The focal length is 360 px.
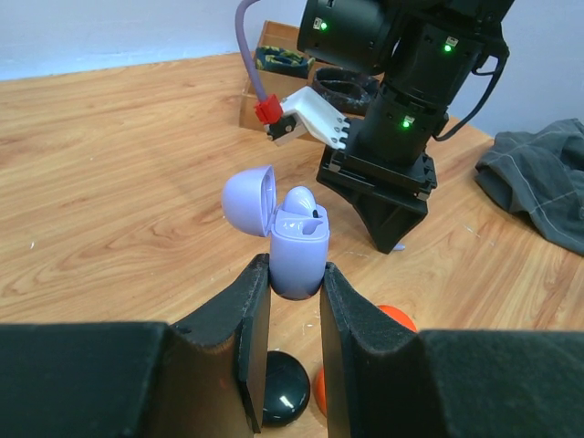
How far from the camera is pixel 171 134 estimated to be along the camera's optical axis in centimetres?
44.4

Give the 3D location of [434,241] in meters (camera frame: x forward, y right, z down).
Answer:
(0.402, 0.155, 0.022)

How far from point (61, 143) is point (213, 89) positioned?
0.791ft

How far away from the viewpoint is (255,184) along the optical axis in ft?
0.39

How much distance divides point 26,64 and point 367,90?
0.48m

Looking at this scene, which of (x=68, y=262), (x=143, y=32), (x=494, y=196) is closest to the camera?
(x=68, y=262)

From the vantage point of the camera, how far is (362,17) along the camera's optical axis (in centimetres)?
23.6

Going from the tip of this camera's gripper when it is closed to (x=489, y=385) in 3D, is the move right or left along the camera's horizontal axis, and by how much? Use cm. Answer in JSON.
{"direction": "right", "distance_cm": 1.7}

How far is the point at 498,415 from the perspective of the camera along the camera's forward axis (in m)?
0.03

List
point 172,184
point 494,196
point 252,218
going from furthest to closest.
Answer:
point 494,196 > point 172,184 > point 252,218

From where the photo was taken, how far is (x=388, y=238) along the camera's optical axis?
352 mm

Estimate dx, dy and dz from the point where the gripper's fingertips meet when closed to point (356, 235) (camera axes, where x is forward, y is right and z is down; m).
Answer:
(0.232, 0.063, -0.004)

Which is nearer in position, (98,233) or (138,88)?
(98,233)

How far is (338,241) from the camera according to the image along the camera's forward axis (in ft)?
1.22

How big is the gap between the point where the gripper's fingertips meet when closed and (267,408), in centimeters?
12.3

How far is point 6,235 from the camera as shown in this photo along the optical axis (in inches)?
11.59

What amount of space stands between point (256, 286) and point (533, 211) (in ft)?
1.51

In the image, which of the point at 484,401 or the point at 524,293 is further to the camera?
the point at 524,293

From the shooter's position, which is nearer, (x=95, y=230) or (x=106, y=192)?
(x=95, y=230)

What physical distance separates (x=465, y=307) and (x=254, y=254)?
0.21 meters

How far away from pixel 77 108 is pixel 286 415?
440 mm

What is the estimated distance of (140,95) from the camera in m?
0.50

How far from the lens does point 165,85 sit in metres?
0.53

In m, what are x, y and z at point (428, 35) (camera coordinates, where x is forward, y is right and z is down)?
(0.233, 0.086, -0.123)

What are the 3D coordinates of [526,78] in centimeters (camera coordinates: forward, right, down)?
(64.6, 41.9, -26.3)

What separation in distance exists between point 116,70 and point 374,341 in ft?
1.98

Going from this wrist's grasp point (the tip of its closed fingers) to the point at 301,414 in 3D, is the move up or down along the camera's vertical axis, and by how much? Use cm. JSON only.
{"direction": "down", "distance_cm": 11.2}
